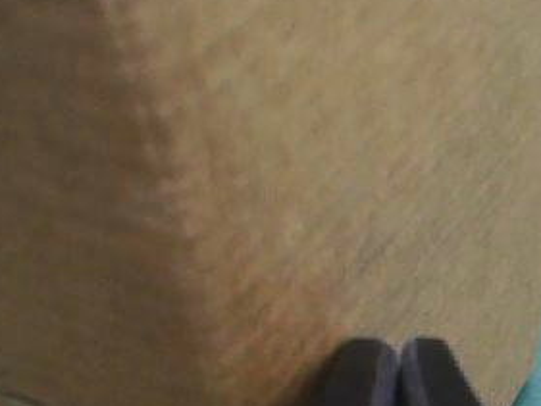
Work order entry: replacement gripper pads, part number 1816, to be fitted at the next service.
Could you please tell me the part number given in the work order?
Part number 1816
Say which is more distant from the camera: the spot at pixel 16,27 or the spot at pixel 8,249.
the spot at pixel 8,249
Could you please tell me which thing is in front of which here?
The gripper tips are in front of the brownish surface.
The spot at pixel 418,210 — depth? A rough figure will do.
roughly 0.13 m
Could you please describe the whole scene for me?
A blurry tan and brown surface fills nearly all of the view, with a darker brown area along the left side. Two dark gripper tips show at the bottom edge, and a bit of something teal is visible in the bottom right corner.
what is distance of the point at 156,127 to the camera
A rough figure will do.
roughly 0.08 m
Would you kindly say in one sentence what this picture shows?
It shows a blurry close-up of a brownish surface with the dark tips of a gripper at the bottom.
